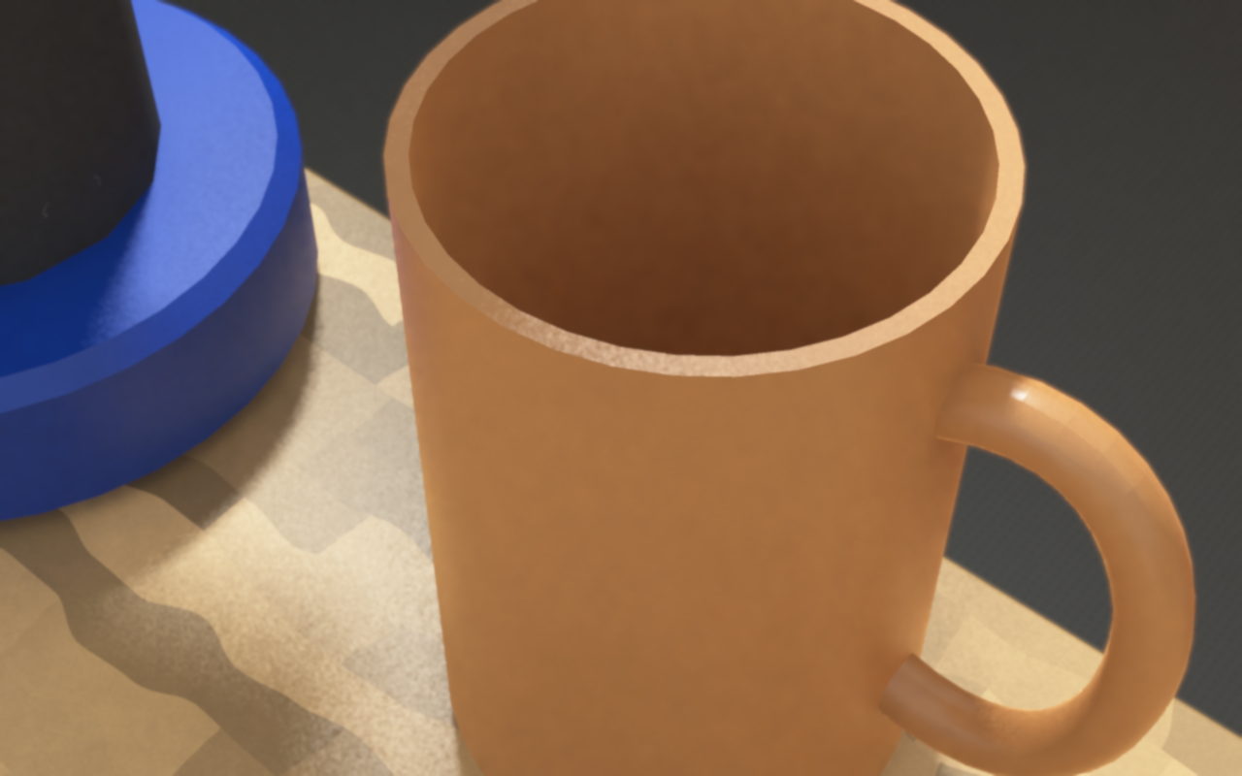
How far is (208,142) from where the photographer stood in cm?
34.1

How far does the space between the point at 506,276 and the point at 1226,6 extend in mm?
1859

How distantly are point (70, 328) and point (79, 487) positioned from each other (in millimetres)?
30

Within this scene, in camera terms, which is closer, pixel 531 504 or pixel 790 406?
pixel 790 406

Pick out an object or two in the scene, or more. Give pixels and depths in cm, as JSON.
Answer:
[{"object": "mug", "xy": [743, 483], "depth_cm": 21.0}]

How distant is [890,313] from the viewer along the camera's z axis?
272 millimetres

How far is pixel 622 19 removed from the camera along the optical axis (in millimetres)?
250

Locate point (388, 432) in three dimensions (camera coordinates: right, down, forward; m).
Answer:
(-0.043, 0.008, 0.339)

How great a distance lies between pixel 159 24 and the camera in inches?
14.37

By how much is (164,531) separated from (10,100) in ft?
0.263

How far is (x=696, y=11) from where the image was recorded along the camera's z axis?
25.1 cm

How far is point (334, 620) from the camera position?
1.017 ft

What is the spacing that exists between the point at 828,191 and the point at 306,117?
5.315 feet

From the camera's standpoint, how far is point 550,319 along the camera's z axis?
0.940 ft

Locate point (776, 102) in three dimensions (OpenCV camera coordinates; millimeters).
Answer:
(22, -41, 260)

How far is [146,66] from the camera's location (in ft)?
1.090

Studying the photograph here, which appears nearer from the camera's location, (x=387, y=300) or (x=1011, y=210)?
(x=1011, y=210)
